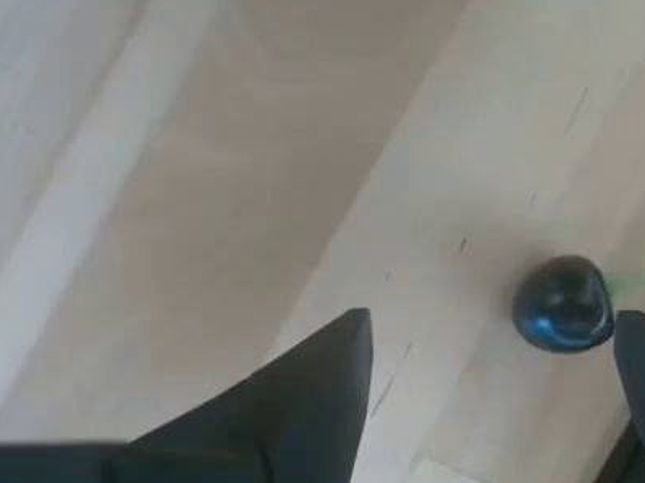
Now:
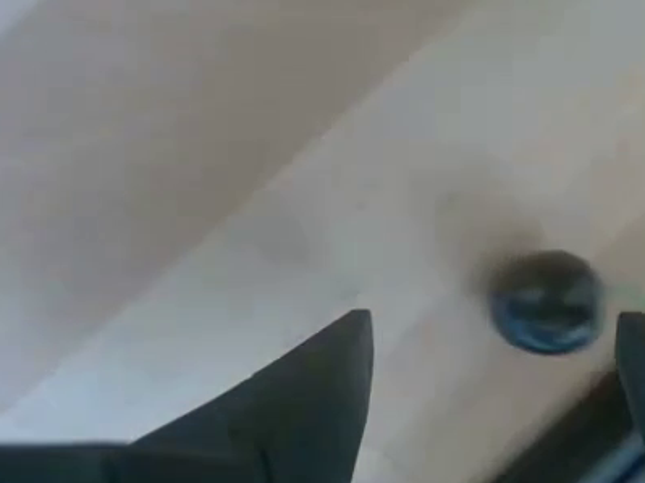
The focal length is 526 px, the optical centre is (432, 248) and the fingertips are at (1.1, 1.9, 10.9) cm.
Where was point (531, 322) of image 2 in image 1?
[558, 325]
